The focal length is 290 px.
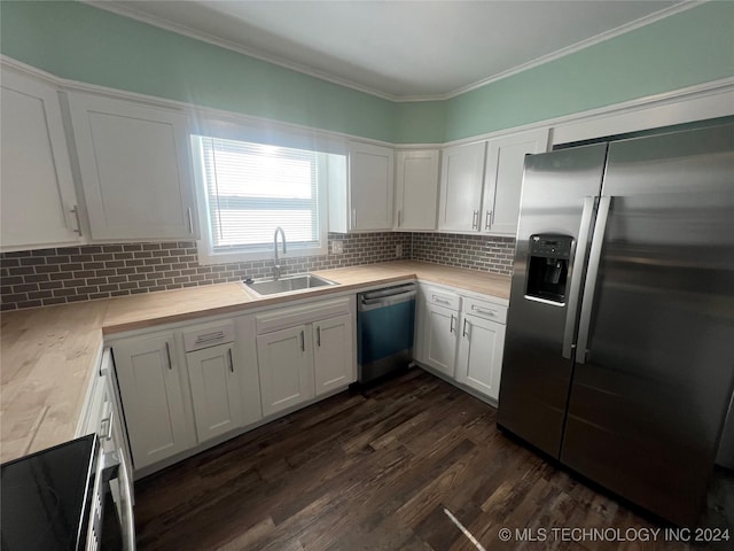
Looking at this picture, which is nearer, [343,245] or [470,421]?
[470,421]

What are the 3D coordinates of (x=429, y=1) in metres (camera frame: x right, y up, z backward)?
(0.33, 1.44, -1.55)

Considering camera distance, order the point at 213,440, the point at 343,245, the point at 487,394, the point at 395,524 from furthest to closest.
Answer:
the point at 343,245 > the point at 487,394 > the point at 213,440 > the point at 395,524

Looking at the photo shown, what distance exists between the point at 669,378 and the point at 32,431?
2305 mm

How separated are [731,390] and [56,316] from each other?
3.16 metres

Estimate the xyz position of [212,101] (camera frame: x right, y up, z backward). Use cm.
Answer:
(-101, 113, -192)

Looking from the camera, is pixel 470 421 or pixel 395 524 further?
pixel 470 421

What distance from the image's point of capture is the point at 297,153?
8.34 feet

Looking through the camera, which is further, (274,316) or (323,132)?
(323,132)

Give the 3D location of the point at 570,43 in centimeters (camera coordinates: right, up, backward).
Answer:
(131, 149, -189)

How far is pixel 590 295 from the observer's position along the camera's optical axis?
1490 millimetres

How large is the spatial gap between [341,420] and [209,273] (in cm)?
147

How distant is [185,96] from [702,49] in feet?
9.40

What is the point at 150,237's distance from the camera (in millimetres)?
1728

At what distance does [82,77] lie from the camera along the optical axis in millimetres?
1535

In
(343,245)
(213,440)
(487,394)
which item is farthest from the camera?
(343,245)

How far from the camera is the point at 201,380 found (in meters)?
1.75

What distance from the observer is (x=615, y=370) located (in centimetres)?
147

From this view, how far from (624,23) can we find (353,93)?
183 centimetres

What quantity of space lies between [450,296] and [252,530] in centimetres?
193

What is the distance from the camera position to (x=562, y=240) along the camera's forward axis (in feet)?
5.20

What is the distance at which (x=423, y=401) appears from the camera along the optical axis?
2.41m

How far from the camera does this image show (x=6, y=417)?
2.66 ft
